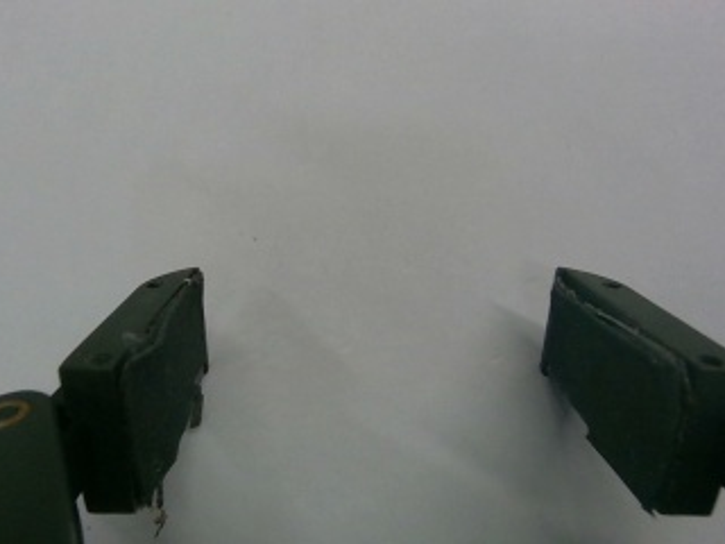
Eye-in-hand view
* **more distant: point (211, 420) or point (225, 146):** point (225, 146)
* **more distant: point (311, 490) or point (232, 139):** point (232, 139)
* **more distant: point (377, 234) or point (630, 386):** point (377, 234)
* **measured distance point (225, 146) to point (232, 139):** 0.003 meters
